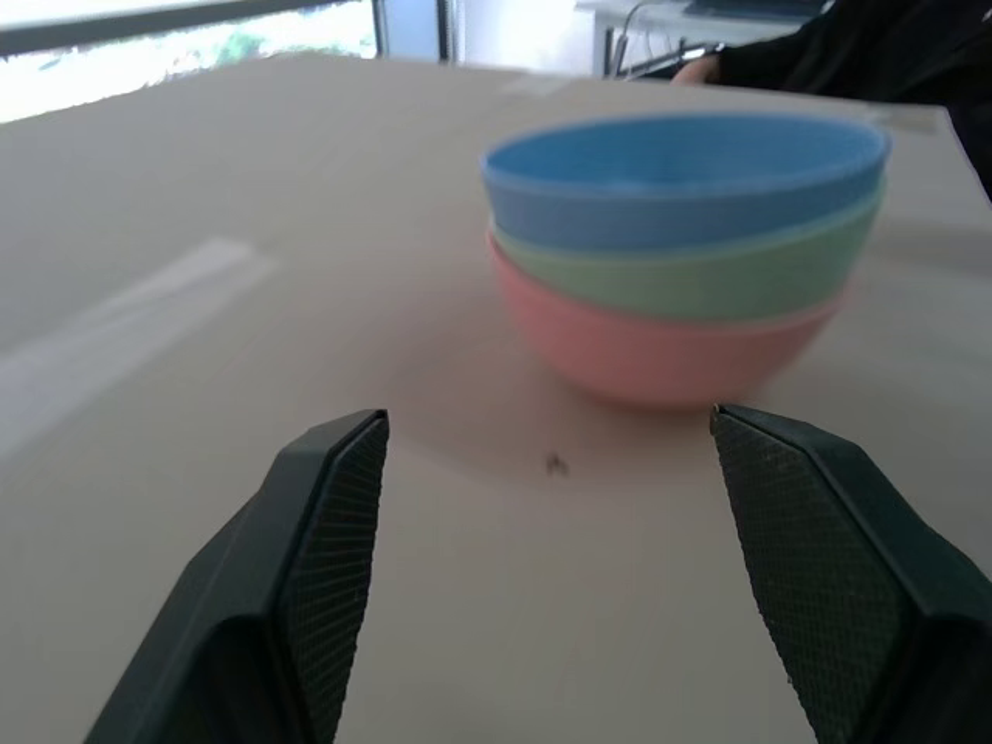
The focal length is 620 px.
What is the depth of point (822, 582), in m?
0.070
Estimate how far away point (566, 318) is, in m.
0.213
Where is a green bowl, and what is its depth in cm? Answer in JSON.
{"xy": [682, 264], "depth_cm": 18.5}
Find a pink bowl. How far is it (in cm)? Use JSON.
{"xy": [659, 343], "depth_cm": 20.2}
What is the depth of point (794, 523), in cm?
7.7
